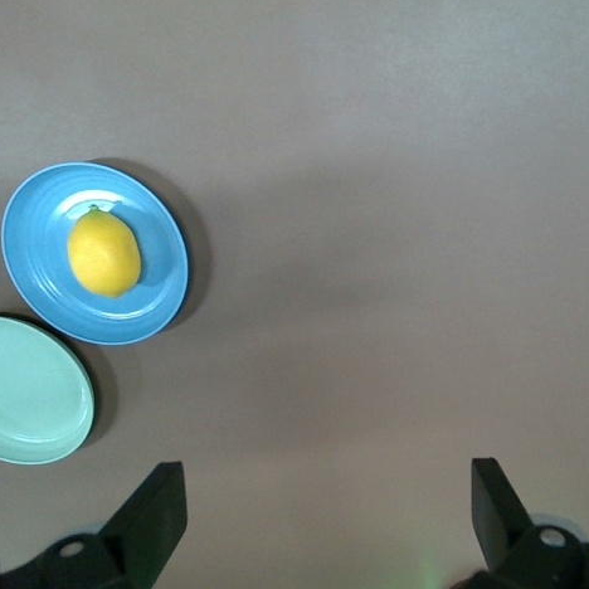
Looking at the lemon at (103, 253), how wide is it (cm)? 7.8 cm or so.
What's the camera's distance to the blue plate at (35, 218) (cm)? It's roughly 50.6 cm from the lens.
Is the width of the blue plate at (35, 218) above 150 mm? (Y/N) Y.
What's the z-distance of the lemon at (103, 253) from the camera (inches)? Depth: 18.3 in.
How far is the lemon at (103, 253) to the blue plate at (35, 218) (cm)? Straight line: 11.1 cm.
